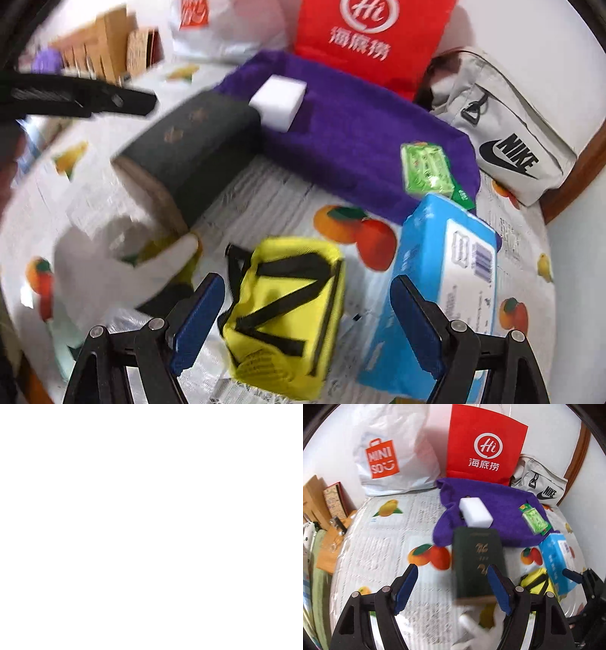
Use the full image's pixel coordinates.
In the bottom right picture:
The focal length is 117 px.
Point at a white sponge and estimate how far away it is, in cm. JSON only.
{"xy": [475, 513], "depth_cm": 23.6}
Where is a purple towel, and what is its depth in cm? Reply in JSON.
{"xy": [507, 510], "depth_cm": 31.9}
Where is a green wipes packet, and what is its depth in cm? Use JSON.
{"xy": [535, 520], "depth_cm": 27.0}
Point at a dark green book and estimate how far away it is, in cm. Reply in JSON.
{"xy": [478, 563], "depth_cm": 15.2}
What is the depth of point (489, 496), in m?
0.34
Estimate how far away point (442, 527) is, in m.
0.21
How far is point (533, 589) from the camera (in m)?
0.17
